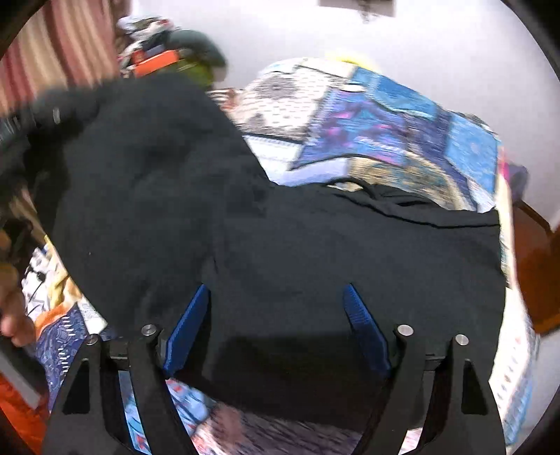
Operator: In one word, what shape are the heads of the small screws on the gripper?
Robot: Round
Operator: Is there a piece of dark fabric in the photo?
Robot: Yes, there is a large piece of dark fabric in the middle of the photo.
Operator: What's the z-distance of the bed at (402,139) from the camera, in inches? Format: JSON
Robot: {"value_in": 10.8}
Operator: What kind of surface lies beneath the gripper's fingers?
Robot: It is a surface covered with colourful, patchwork-patterned fabric, like a bed.
